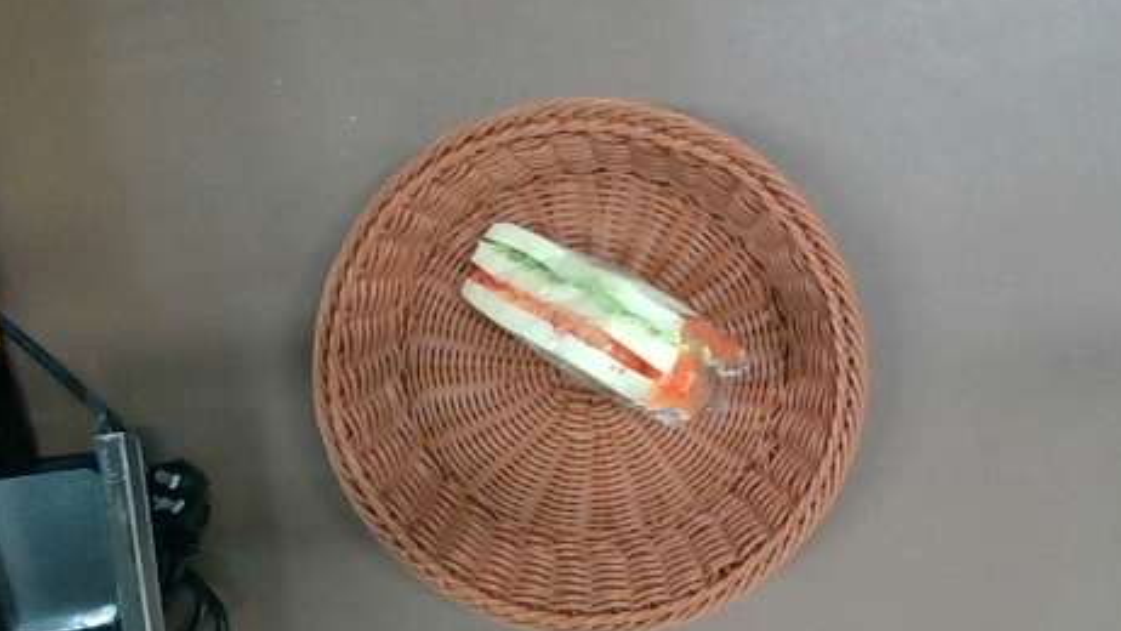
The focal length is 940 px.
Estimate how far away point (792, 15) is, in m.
0.515
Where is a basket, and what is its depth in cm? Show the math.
Position in the image: (430, 474)
Edge pixels: (314, 368), (865, 368)
Span in pixels = 865 − 314 = 551 px
Real span ≈ 29.2 cm
Distance from the camera = focal length × real span ÷ span in pixels = 940 × 29.2 ÷ 551 = 49.8 cm
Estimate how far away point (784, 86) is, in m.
0.523
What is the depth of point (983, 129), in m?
0.531
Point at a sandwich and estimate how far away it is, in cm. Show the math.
Position in the image: (598, 316)
Edge pixels: (574, 370), (627, 275)
Span in pixels = √((627 − 574)² + (370 − 275)²) = 109 px
Real span ≈ 5.2 cm
Distance from the camera = focal length × real span ÷ span in pixels = 940 × 5.2 ÷ 109 = 44.8 cm
